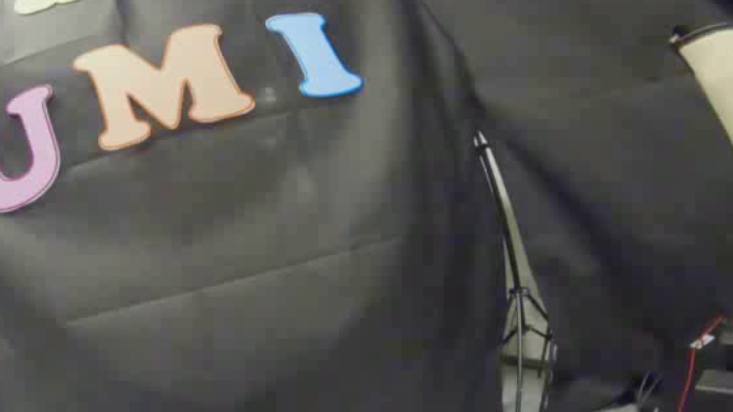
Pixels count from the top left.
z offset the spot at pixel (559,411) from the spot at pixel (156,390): 35 centimetres
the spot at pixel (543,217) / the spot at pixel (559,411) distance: 64 centimetres
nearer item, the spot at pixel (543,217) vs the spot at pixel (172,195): The spot at pixel (172,195)
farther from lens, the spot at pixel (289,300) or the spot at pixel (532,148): The spot at pixel (532,148)
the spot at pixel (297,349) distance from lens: 78 centimetres
